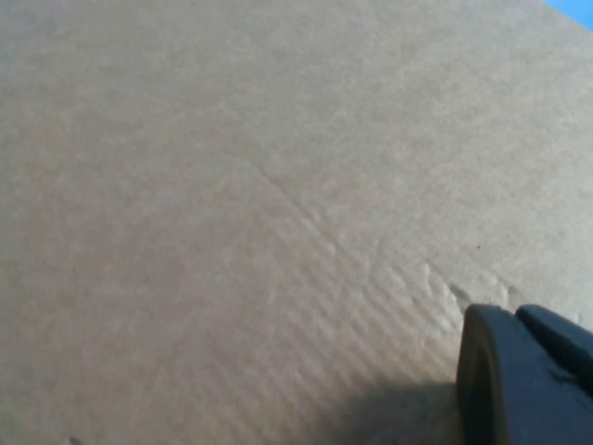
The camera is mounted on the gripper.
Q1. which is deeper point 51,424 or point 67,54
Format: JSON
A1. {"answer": "point 67,54"}

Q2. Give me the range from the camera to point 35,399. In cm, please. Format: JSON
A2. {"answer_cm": 9.7}

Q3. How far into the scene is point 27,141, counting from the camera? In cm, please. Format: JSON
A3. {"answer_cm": 13.5}

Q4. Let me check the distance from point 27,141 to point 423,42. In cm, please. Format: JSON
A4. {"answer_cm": 12.5}

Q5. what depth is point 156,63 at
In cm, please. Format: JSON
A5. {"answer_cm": 16.1}

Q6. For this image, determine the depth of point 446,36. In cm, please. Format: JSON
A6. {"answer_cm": 19.2}

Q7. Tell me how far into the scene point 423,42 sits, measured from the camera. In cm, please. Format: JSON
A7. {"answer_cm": 18.8}

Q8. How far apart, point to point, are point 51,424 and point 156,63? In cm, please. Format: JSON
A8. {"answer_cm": 10.3}

